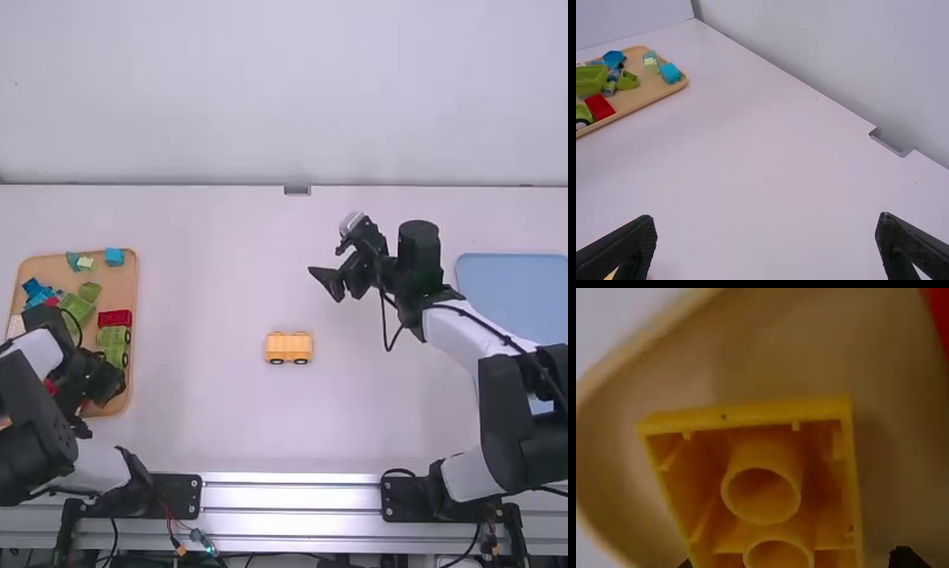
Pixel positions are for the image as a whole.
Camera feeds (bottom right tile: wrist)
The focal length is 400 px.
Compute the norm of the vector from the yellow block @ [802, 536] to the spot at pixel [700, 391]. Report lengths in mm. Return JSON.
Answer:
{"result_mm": 35}
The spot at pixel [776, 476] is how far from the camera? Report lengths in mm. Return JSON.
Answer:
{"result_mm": 70}
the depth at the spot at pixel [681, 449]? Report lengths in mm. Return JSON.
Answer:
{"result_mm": 66}
